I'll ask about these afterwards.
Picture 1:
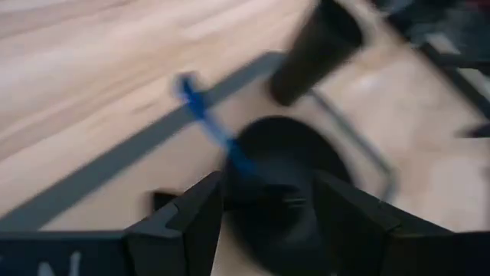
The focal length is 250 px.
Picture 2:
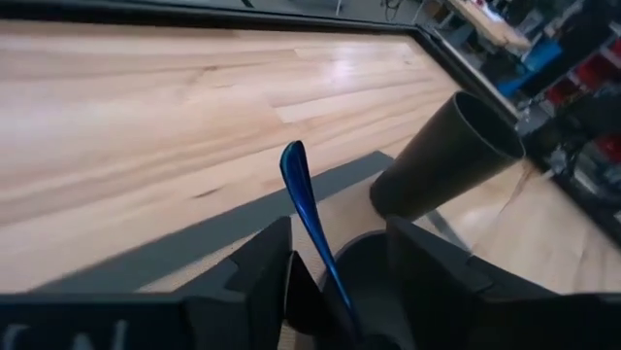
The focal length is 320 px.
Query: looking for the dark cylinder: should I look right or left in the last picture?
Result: Right
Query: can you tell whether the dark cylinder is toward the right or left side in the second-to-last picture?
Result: Right
